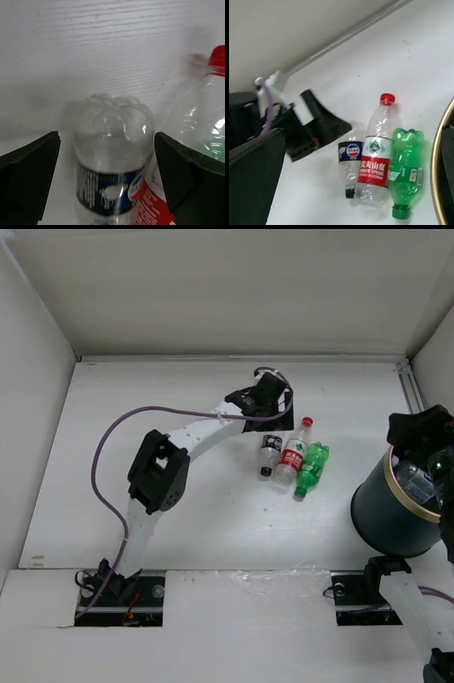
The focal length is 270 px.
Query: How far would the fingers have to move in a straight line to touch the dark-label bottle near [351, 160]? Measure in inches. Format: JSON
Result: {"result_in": 15.9}
